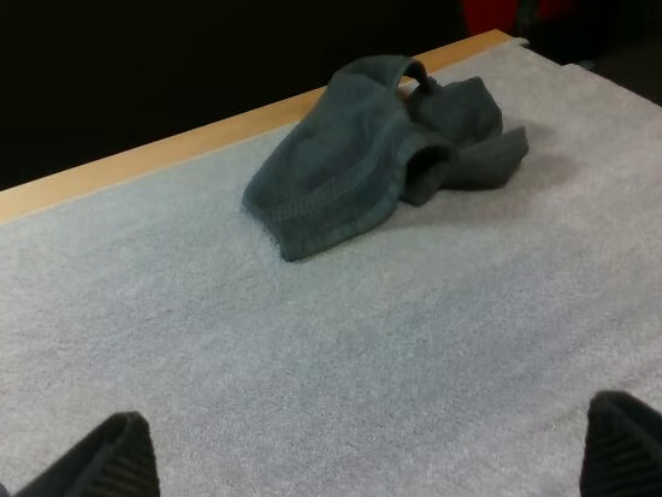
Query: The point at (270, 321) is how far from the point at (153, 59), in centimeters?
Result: 39.9
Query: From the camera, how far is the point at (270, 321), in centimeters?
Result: 56.8
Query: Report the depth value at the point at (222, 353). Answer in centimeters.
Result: 54.6
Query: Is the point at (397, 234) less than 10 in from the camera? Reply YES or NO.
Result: NO
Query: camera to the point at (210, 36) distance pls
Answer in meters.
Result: 0.837
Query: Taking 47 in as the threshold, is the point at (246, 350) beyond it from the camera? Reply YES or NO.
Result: NO
